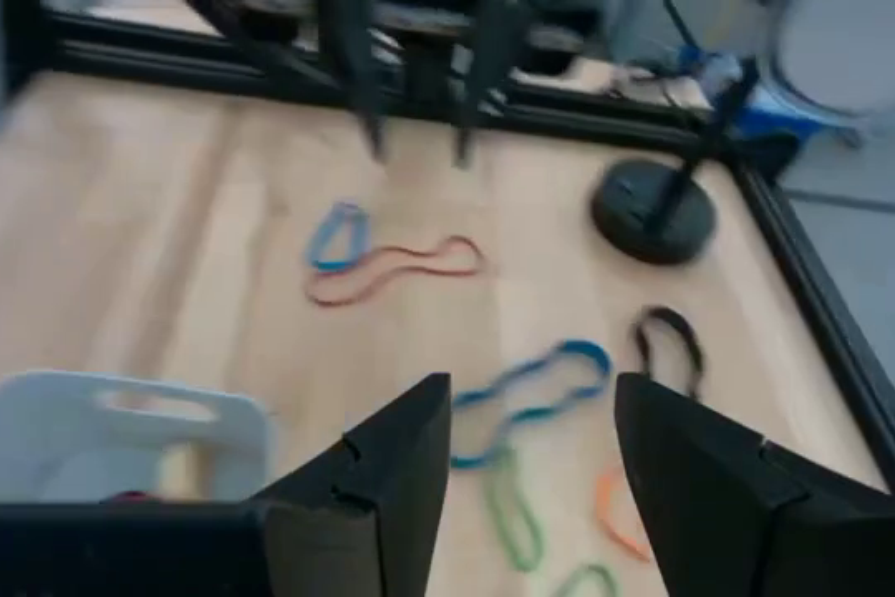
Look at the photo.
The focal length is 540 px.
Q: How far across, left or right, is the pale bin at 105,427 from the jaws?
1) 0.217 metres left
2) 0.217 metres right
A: 1)
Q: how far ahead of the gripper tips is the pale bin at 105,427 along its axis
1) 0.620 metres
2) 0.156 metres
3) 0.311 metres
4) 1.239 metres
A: 2)
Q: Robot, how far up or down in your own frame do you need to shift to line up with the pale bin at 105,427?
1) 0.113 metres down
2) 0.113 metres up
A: 1)
